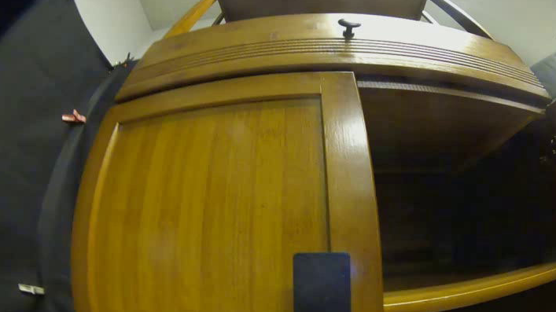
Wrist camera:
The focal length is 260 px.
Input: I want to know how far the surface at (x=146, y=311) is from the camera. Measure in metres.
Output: 0.141 metres
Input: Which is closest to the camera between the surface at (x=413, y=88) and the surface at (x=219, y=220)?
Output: the surface at (x=219, y=220)
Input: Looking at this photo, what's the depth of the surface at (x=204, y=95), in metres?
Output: 0.224 metres
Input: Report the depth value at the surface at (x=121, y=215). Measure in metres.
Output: 0.183 metres
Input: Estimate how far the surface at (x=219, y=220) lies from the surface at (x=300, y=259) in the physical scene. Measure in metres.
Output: 0.073 metres
